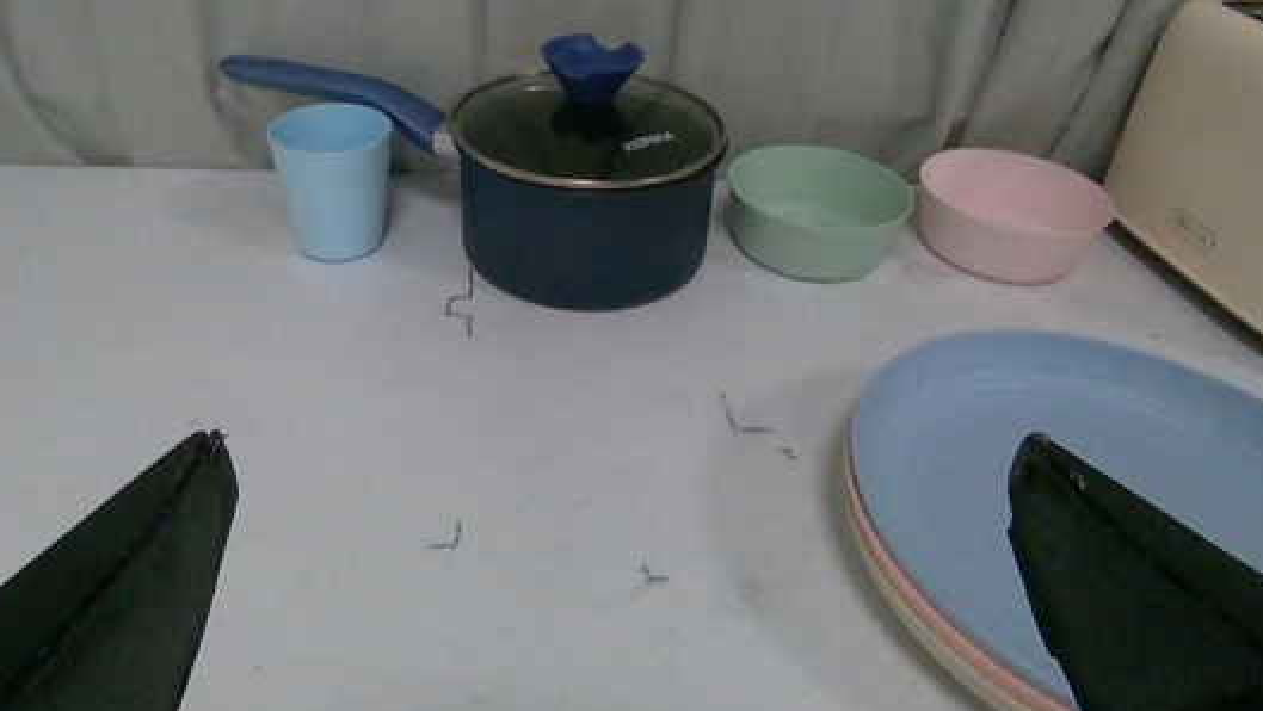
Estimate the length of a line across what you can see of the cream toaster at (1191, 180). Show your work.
Real size ~ 18.0 cm
Edges: (1191, 1), (1191, 280)
Apparent size = 280 - 1 = 279 px
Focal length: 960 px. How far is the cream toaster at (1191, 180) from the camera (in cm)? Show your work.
Depth = focal length * real size / apparent size = 960 * 18.0 / 279 = 61.9 cm
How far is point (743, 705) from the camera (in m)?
0.355
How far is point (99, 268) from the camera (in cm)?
60.9
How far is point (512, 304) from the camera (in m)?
0.585
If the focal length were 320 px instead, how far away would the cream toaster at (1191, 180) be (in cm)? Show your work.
Depth = focal length * real size / apparent size = 320 * 18.0 / 279 = 20.6 cm
